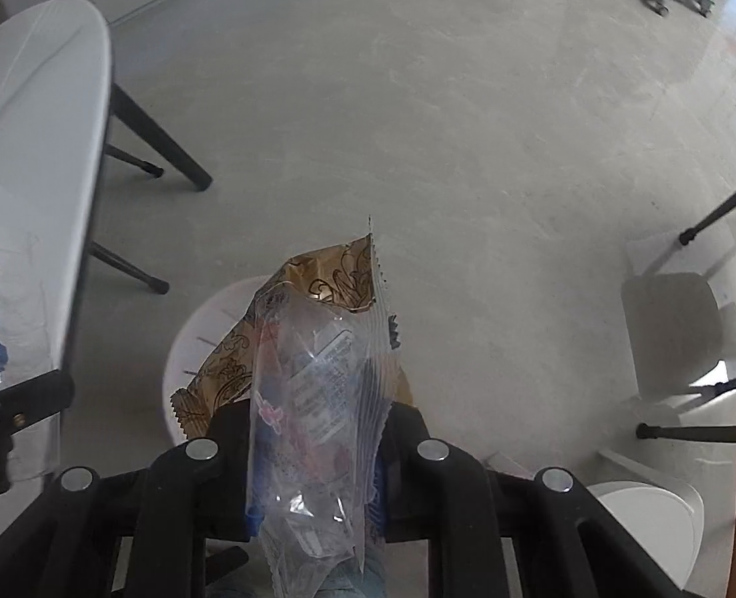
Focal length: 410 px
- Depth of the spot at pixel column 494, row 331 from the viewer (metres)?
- I'd estimate 0.918 metres.
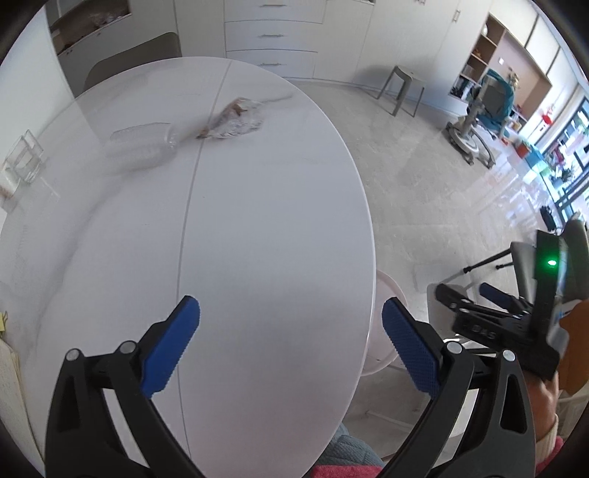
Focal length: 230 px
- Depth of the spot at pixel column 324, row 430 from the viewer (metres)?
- I'd estimate 0.181 metres.
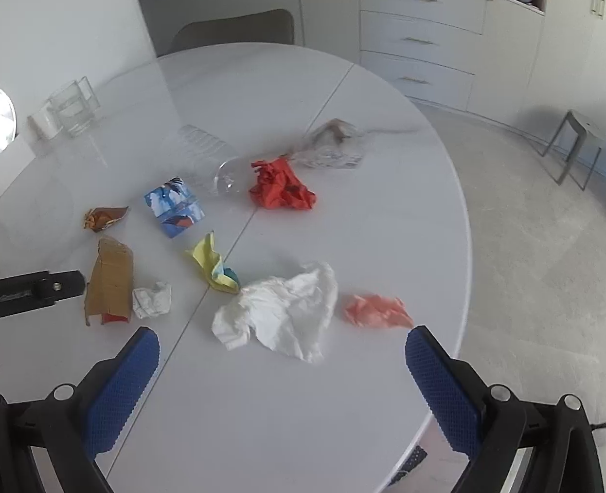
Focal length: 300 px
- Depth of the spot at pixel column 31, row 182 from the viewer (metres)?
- I'd estimate 0.444 metres.
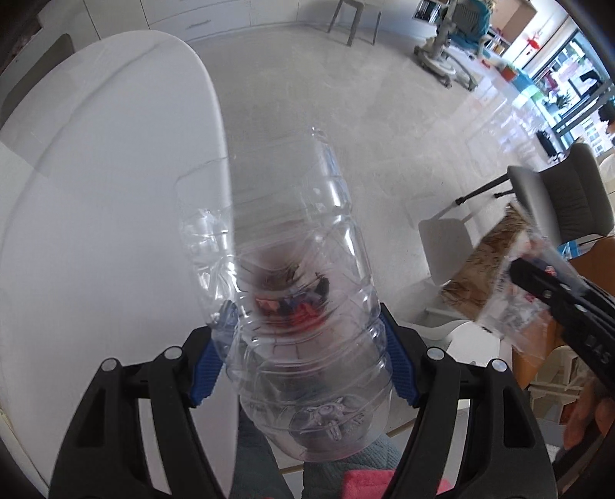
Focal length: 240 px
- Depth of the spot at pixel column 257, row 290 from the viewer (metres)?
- I'd estimate 0.108 metres.
